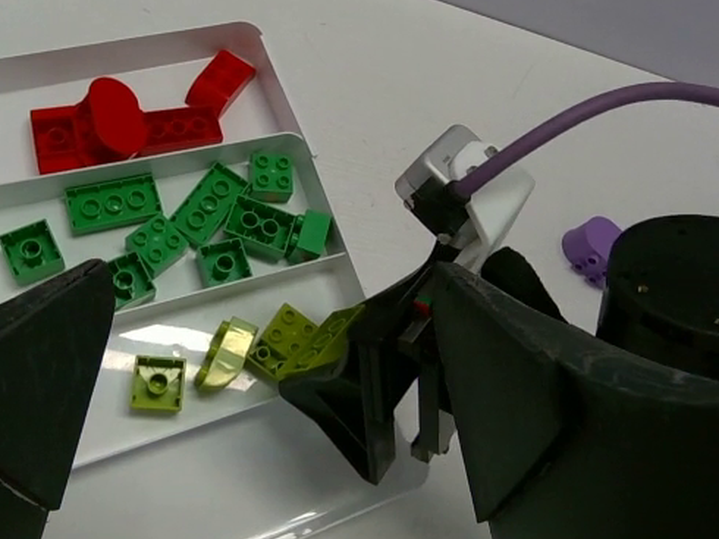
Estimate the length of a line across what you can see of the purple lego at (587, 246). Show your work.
Actual span: about 5.1 cm
Endpoints: (579, 272), (597, 216)
Span in pixels = sqrt((597 - 579)^2 + (272 - 216)^2) = 59 px
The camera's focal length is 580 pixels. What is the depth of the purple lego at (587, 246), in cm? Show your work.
Distance = focal length * actual span / span in pixels = 580 * 5.1 / 59 = 50.1 cm
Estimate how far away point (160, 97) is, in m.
0.47
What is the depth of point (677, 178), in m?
0.58
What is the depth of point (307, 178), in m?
0.45
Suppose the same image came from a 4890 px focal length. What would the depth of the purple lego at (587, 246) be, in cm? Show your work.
Distance = focal length * actual span / span in pixels = 4890 * 5.1 / 59 = 422.7 cm
